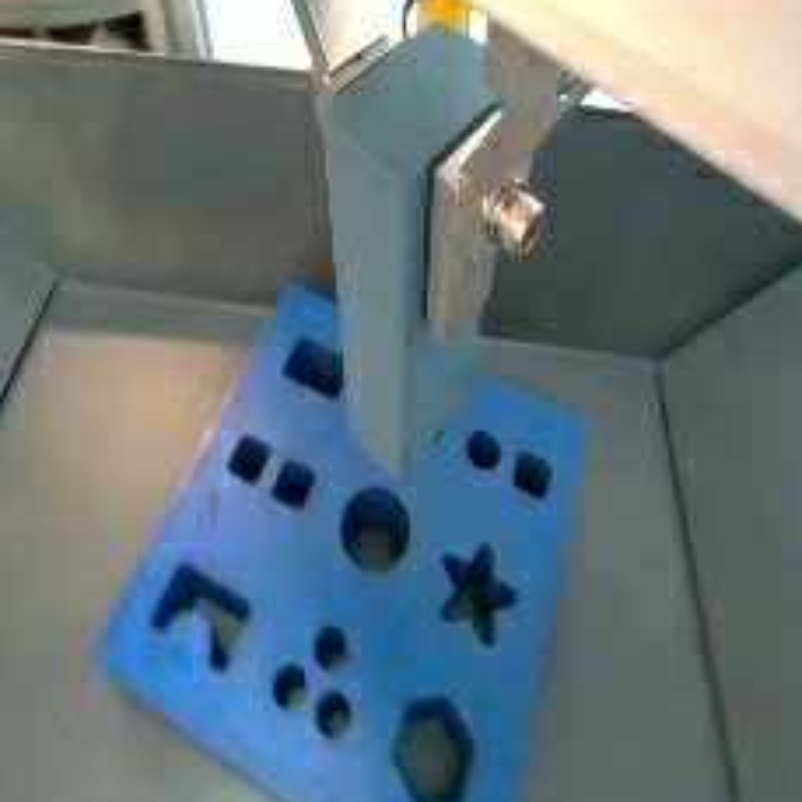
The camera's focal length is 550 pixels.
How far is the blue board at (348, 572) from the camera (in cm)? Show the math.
Actual size: about 22.6 cm
Edges: (179, 488), (536, 666)
Size in the image = sqrt((536 - 179)^2 + (666 - 488)^2) = 399 px
Depth = focal length * actual size / size in the image = 550 * 22.6 / 399 = 31.2 cm
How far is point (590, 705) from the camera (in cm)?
34.0
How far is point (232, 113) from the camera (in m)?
0.388
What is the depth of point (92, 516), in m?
0.383
